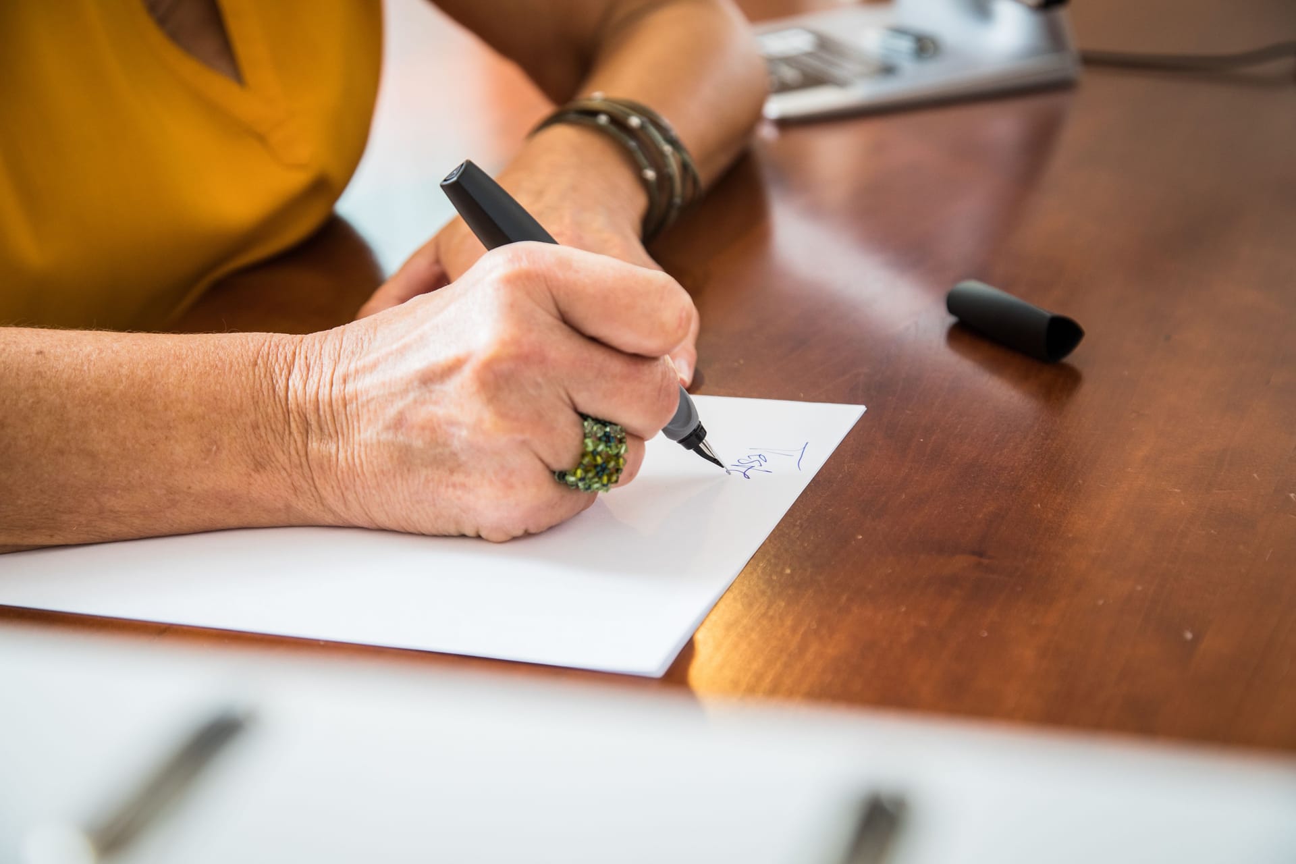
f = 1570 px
Question: In terms of depth, which comes first from the camera: the surface at x=432, y=370 or the black pen cap at x=1014, y=321?
(1) the black pen cap at x=1014, y=321
(2) the surface at x=432, y=370
Answer: (2)

Question: The stacked bangle bracelet at x=643, y=150 is further than the black pen at x=524, y=225 by how much?
(1) 9.8 inches
(2) 5.9 inches
(3) 16.1 inches
(4) 3.6 inches
Answer: (2)

Question: Please verify whether the lens is less than 20 inches from the surface at x=750, y=84.
(1) Yes
(2) No
Answer: (2)

Question: Which of these is closer to the viewer: the surface at x=1151, y=466 or the surface at x=737, y=308?
(1) the surface at x=737, y=308
(2) the surface at x=1151, y=466
Answer: (2)

Question: What's the as-the-crow-flies distance from the stacked bangle bracelet at x=643, y=150 to the black pen at x=524, y=225?
(1) 16.0 inches
(2) 10.2 inches
(3) 25.3 inches
(4) 6.4 inches
Answer: (4)

Question: Could you tell me how far apart the black pen cap at x=1014, y=321 and the surface at x=432, y=370 really are?
(1) 1.8 inches
(2) 3.8 inches
(3) 17.4 inches
(4) 8.1 inches
Answer: (4)

